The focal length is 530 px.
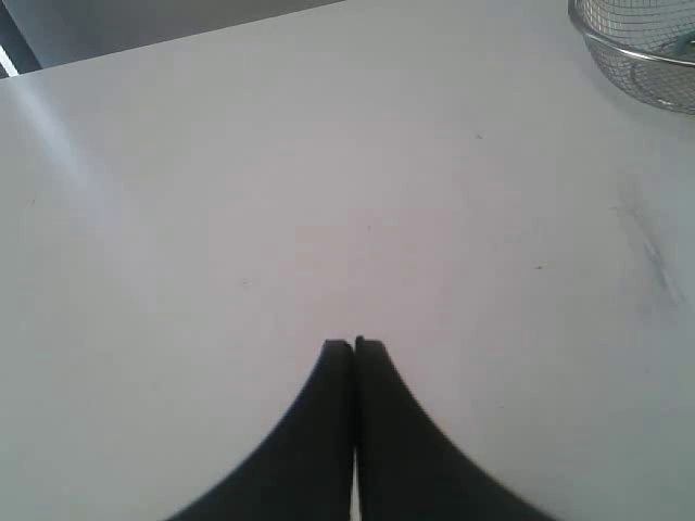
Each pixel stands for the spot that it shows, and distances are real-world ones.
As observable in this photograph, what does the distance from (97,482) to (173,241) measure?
0.565 feet

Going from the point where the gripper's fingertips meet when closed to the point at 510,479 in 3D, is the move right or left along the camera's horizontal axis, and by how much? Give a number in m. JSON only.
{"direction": "right", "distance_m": 0.066}

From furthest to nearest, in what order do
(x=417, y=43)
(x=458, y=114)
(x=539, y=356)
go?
(x=417, y=43), (x=458, y=114), (x=539, y=356)

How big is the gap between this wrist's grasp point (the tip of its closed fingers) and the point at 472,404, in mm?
150

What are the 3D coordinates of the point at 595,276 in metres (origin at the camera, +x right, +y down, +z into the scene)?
(0.137, 0.022, 0.295)

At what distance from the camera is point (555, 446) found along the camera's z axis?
9.05 inches

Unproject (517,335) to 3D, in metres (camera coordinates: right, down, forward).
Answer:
(0.088, 0.051, 0.275)

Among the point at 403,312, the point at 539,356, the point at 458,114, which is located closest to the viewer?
the point at 539,356

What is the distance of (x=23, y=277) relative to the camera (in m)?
0.383

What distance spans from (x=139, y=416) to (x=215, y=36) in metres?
0.530

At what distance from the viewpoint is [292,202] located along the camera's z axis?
395mm

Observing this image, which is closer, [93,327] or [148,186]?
[93,327]

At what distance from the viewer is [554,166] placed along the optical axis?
0.372 meters

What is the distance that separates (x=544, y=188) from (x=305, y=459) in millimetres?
323

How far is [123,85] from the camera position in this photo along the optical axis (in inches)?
24.16

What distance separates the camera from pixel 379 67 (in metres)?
0.529

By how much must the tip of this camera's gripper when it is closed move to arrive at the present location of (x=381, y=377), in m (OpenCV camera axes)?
(0.005, -0.006, -0.022)

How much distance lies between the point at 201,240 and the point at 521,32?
14.53 inches

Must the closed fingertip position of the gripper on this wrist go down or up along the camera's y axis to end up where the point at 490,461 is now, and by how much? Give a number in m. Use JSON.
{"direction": "down", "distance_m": 0.064}

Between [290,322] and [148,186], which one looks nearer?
[290,322]

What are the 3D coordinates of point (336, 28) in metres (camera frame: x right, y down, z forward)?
(-0.011, -0.241, 0.622)

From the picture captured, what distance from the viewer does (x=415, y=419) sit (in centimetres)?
8.4

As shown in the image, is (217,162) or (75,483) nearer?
(75,483)

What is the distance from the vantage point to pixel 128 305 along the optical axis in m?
0.342

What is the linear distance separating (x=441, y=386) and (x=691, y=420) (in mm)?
105

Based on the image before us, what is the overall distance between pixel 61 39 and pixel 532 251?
3.296ft

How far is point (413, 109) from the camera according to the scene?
461 millimetres
